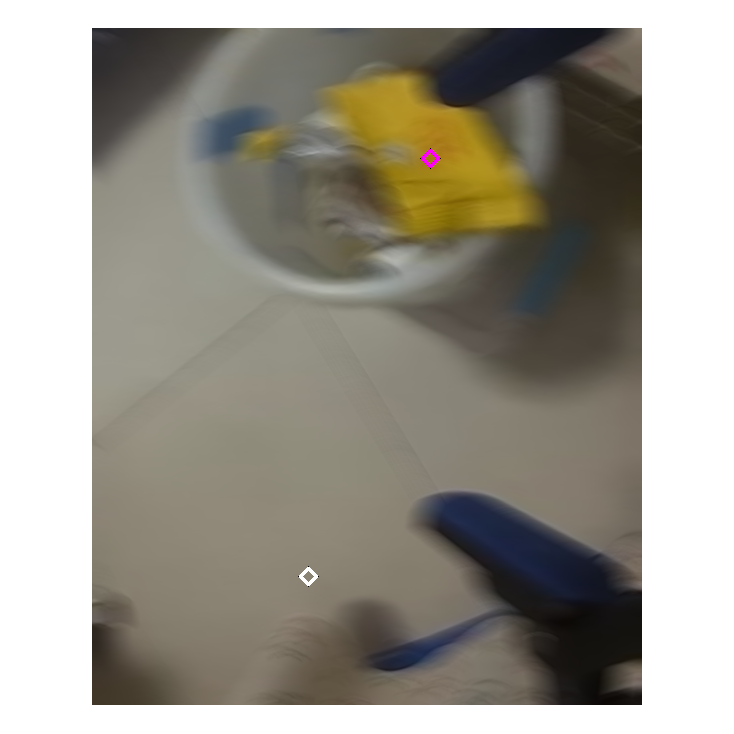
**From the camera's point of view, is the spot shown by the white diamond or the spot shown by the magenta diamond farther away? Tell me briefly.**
The spot shown by the white diamond, by depth.

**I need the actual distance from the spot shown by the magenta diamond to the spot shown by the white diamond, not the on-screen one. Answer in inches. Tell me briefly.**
approx 20.4 inches

